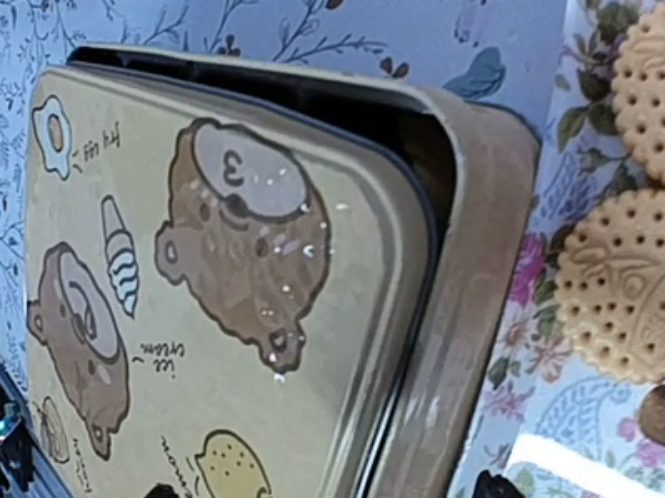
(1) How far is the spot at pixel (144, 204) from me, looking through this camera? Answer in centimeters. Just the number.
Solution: 15.8
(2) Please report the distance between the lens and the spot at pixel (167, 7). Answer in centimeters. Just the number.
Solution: 25.1
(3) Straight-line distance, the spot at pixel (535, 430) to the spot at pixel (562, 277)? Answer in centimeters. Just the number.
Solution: 4.9
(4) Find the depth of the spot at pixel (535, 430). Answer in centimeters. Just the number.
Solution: 15.2
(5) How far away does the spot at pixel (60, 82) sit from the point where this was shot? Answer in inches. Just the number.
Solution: 7.3
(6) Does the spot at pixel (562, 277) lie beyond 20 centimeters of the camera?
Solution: Nope.
